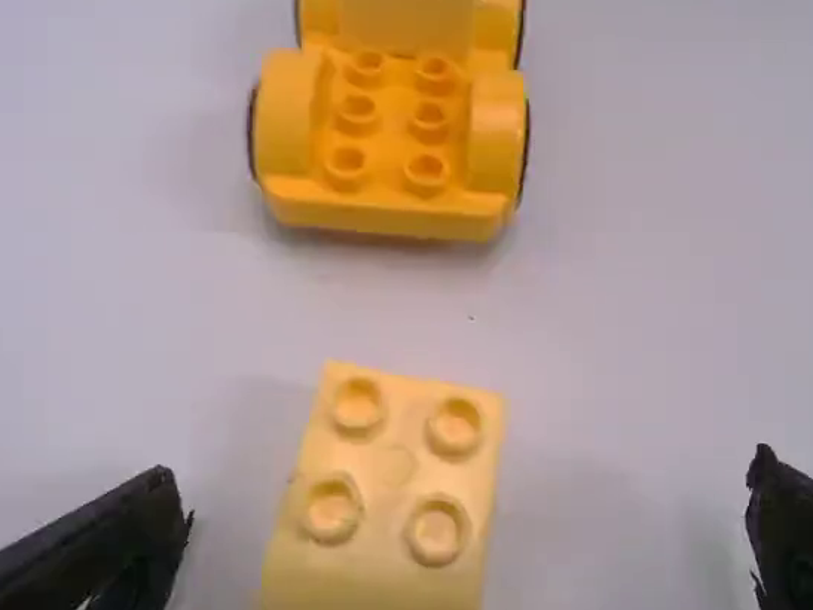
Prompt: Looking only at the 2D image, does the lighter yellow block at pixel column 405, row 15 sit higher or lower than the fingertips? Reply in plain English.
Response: In the 2D image, the lighter yellow block at pixel column 405, row 15 appears higher than the fingertips.

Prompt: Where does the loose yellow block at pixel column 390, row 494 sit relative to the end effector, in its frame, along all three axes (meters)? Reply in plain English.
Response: 0.012 m to the left, 0.006 m up and 0.005 m back, gripper frame.

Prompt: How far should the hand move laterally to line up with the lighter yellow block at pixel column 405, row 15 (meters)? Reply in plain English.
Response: That's 0.014 m to the left.

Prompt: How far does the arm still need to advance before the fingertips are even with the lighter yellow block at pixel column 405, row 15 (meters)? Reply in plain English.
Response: Approx. 0.077 m.

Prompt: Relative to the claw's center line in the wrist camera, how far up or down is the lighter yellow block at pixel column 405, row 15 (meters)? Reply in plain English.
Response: Estimate: 0.070 m up.

